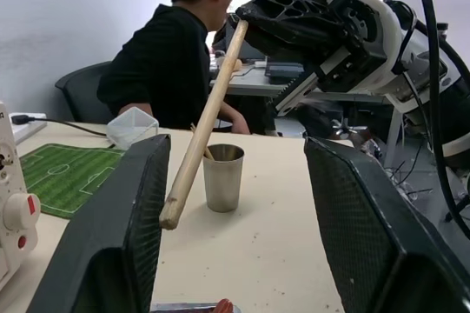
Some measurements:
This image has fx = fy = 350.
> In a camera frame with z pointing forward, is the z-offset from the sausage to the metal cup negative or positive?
positive
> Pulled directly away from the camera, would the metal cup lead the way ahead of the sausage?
yes
